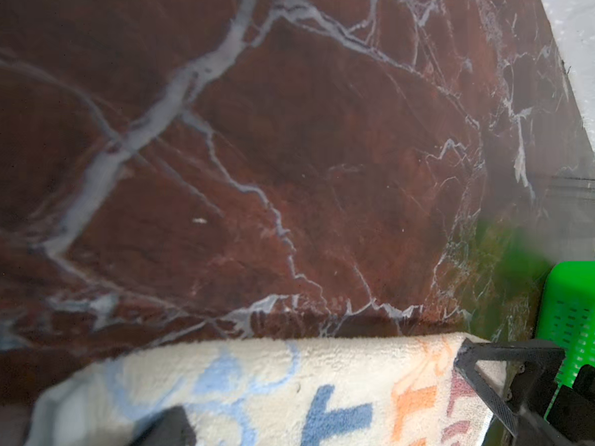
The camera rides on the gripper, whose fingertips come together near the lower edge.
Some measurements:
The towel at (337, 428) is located 5.1 cm from the end effector's fingertips.
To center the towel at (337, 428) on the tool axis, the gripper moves 0.3 cm to the left and 4.0 cm down.
